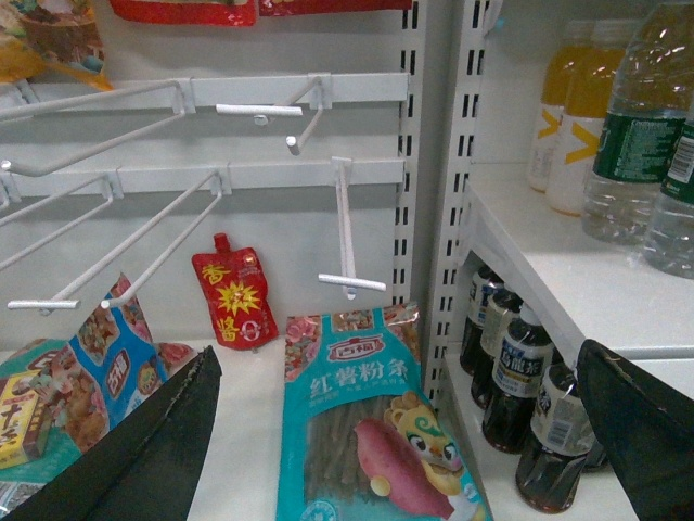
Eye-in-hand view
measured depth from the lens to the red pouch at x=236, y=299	619 mm
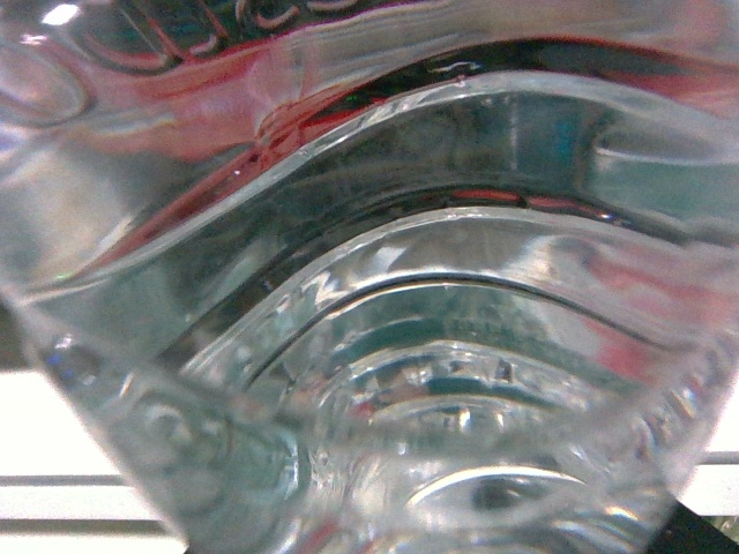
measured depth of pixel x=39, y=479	328 mm
